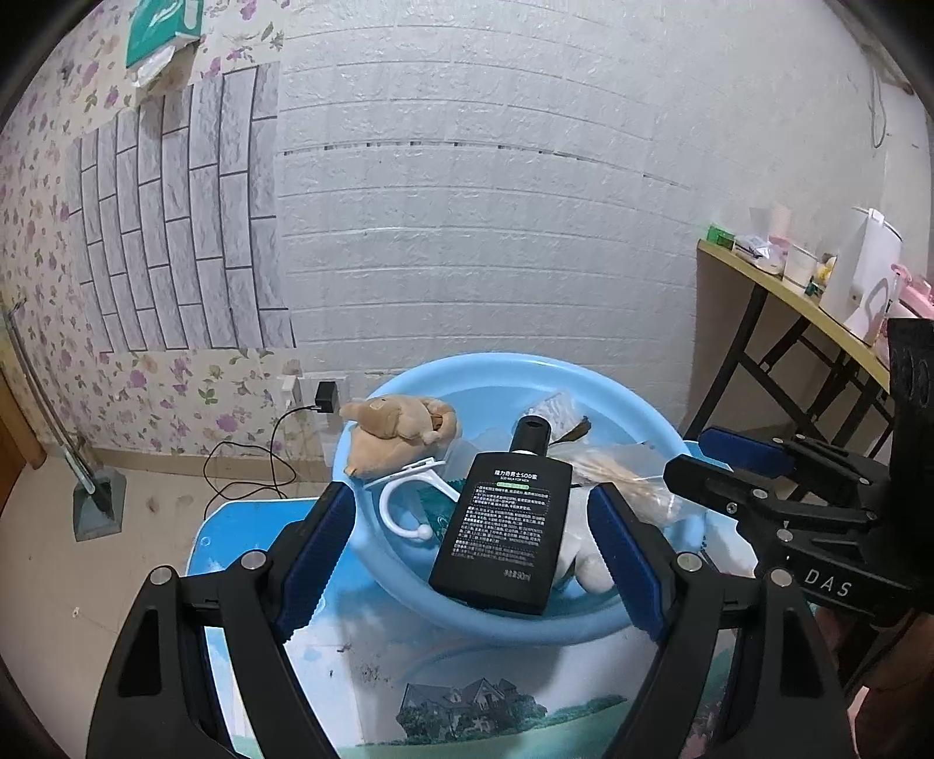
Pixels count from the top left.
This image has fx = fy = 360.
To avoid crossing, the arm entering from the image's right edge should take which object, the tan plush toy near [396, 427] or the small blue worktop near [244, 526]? The tan plush toy.
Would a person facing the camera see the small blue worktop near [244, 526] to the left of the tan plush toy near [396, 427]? No.
